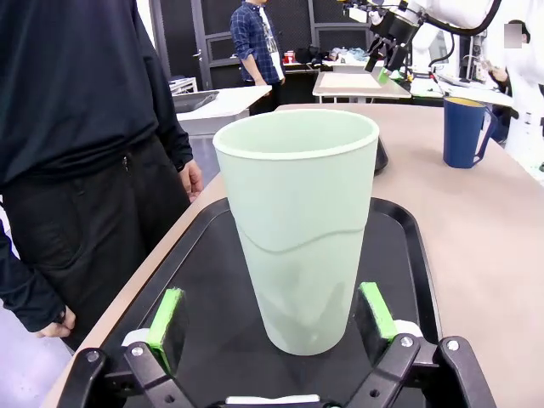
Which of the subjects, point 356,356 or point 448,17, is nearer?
point 356,356

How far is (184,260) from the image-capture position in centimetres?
32.3

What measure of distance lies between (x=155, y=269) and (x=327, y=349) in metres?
0.19

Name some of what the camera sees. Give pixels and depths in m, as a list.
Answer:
- blue mug [466, 132]: 0.432 m
- tumbler [297, 229]: 0.144 m

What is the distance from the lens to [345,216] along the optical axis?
0.14 meters

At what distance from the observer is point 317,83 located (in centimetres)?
204.6

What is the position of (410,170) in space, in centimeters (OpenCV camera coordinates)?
(23.0, -6.5, 47.6)

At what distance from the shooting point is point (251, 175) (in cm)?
13.4

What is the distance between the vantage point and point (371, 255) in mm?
302

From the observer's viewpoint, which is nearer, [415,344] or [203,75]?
[415,344]

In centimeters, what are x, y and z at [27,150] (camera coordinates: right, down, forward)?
(-30.0, -7.3, 28.9)

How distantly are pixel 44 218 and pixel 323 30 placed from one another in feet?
15.40

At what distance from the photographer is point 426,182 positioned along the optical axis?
43.3 centimetres

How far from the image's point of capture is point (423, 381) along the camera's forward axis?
0.09 meters

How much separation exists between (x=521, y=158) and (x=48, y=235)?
1.10 meters

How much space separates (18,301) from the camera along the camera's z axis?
296mm

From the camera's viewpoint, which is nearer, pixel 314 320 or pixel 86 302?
pixel 314 320

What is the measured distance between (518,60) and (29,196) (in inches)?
44.35
